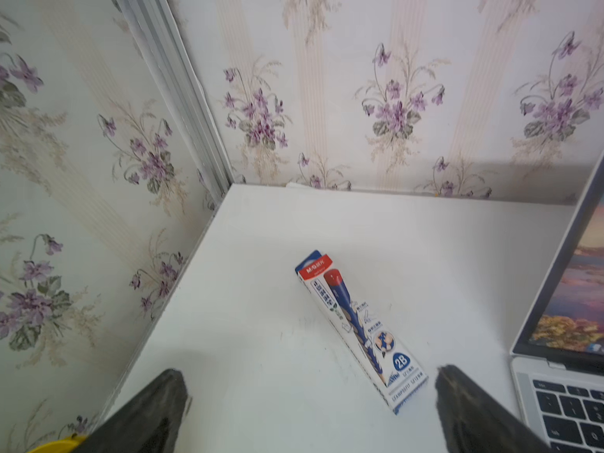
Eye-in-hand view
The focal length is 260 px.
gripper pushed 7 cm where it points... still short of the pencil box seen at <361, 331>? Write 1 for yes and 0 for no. 1
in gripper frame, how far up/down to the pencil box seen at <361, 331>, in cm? The TCP, moving up or down in the tool frame to center on the pencil box seen at <361, 331>, needs to go 14.3 cm down.
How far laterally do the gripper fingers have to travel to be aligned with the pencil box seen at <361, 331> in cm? For the pencil box seen at <361, 331>: 5.6 cm right.
